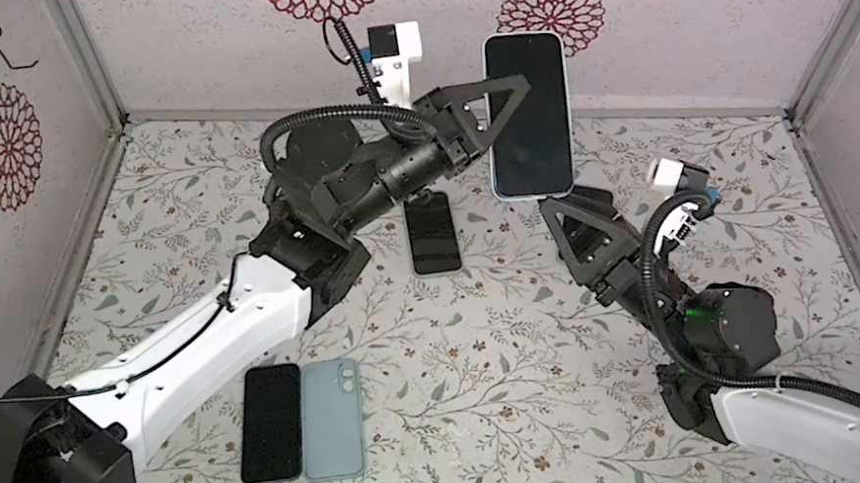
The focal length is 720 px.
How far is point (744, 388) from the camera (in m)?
0.611
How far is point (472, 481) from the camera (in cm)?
86.0
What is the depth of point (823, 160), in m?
1.238
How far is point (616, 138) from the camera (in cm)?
120.7
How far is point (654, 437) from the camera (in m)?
0.892
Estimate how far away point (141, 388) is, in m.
0.462
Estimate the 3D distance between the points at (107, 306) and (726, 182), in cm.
94.7
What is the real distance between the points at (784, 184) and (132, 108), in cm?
109.1
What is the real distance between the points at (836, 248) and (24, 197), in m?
1.175
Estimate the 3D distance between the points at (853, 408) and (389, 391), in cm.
54.3
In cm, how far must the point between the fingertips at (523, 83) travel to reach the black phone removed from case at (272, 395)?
52.3
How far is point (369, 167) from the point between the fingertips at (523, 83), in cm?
17.4
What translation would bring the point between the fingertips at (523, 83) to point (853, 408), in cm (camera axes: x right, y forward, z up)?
22.9, -11.4, -25.6
